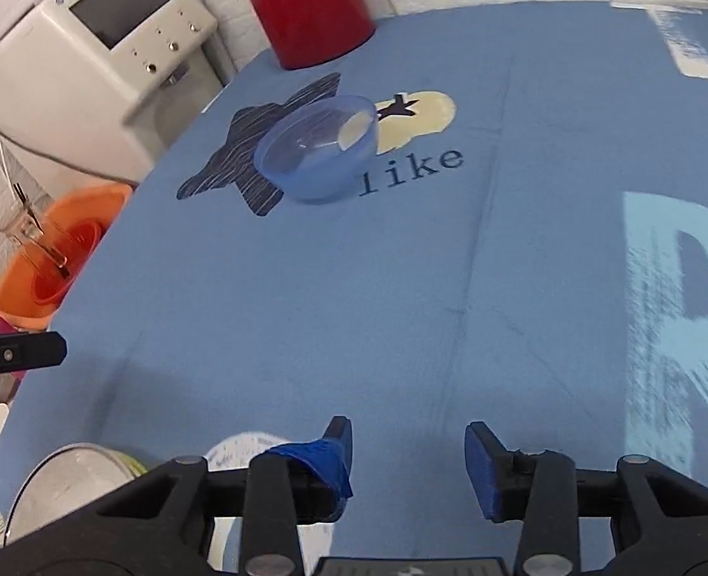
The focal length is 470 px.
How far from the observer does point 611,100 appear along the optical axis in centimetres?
32.5

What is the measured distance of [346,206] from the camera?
0.348m

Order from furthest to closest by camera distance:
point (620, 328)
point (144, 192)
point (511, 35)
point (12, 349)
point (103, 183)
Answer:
point (103, 183) > point (144, 192) > point (511, 35) > point (12, 349) > point (620, 328)

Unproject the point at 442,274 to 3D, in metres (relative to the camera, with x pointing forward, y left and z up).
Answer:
(0.278, -0.052, 0.008)

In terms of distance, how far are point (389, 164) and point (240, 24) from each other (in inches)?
19.66

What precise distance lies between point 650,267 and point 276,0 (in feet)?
1.674

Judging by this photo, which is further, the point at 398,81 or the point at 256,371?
the point at 398,81

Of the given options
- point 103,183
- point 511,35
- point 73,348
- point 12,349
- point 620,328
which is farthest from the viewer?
point 103,183

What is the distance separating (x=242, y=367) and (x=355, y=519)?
4.90 inches

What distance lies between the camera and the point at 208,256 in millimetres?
375

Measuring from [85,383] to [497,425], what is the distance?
32.5 cm

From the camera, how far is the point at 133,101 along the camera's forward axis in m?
0.555

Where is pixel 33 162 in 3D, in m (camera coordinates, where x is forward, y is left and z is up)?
(0.740, 0.625, 0.245)

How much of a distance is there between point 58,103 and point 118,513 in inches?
28.97

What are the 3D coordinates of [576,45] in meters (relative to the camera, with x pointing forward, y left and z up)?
(0.394, -0.215, 0.249)

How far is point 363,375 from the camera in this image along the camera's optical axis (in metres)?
0.257

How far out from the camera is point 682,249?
8.85 inches

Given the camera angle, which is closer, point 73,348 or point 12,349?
point 12,349

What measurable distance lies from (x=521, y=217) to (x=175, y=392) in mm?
255

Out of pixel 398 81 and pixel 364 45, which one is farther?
pixel 364 45

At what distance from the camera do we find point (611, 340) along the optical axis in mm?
213

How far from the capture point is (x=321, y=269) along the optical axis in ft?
1.040

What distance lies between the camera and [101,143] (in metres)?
0.643
